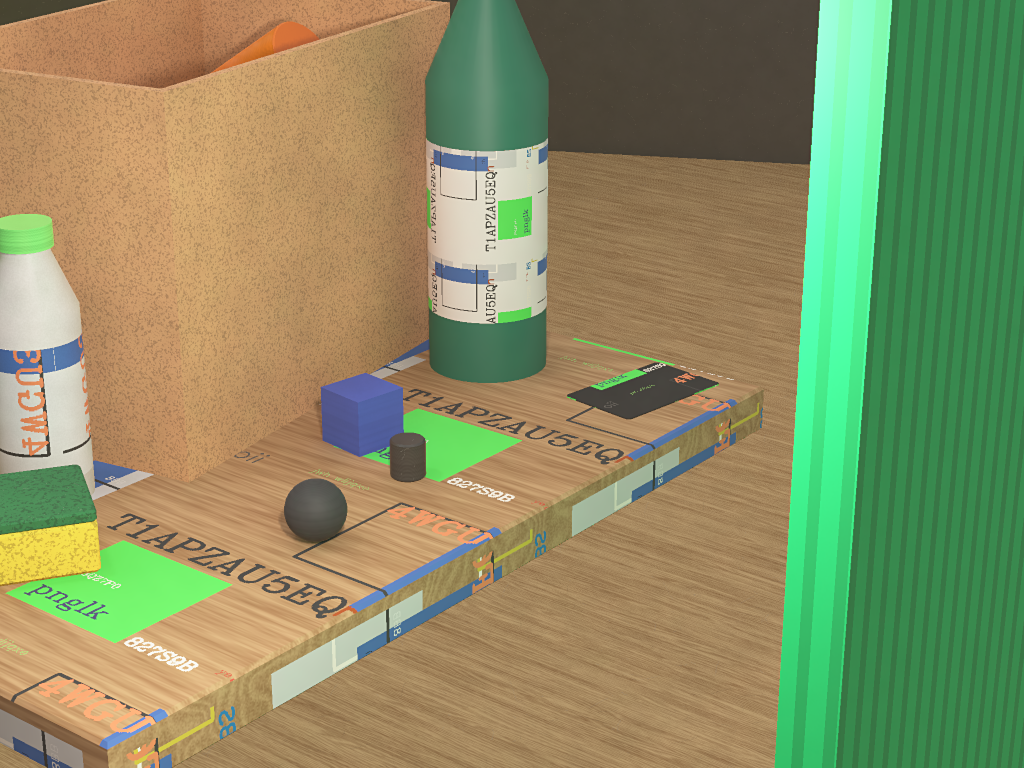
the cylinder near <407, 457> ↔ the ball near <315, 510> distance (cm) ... 9.6
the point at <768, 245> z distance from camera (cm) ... 387.2
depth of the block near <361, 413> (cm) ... 108.0
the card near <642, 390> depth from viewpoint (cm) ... 118.4
